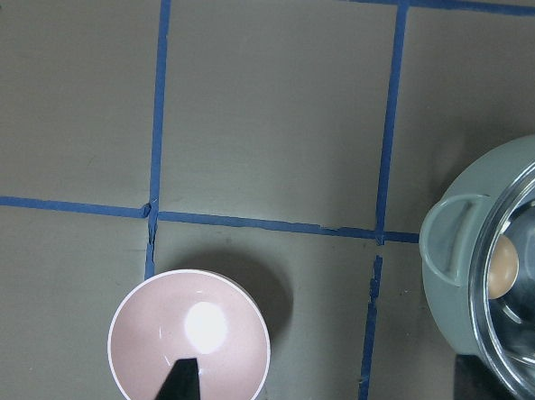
Where's the tan egg relative to the claw, left or right? Tell me briefly. Answer: To line up with the tan egg, the gripper must shift right.
Going 400 mm along the direction the fingers point: short of the tan egg still? (yes/no) Answer: no
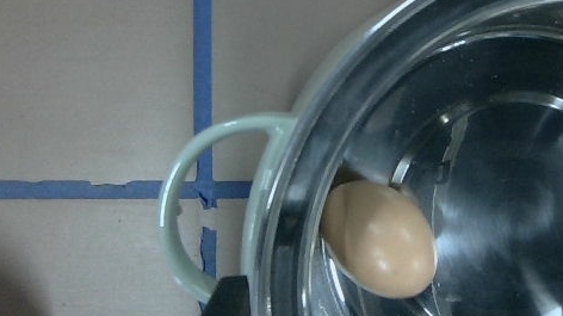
Going 200 mm along the direction the fingers point: short of the tan egg still? (yes/no) Answer: no
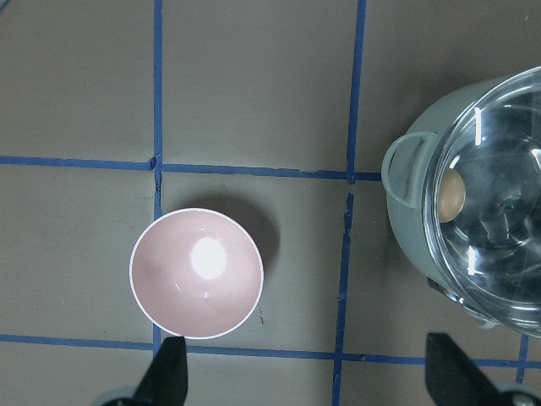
Going 600 mm along the direction the fingers point: short of the tan egg still? (yes/no) Answer: no
